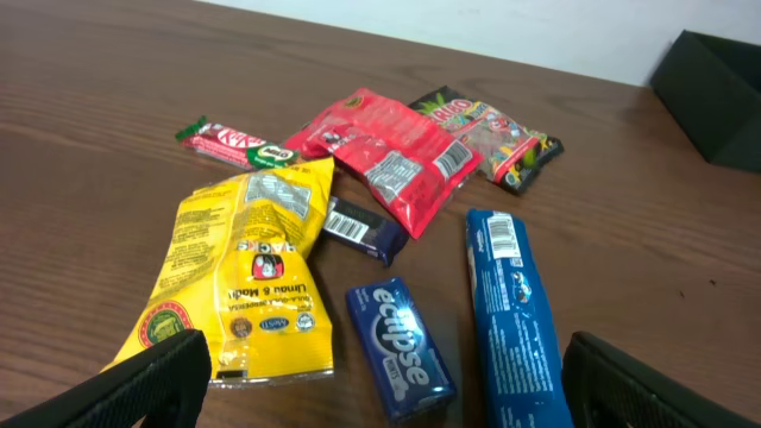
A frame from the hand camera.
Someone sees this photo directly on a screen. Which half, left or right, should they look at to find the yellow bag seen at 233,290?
Left.
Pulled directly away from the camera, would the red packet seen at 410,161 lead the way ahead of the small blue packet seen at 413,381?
Yes.
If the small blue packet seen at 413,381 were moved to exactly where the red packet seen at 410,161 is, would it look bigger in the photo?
No.
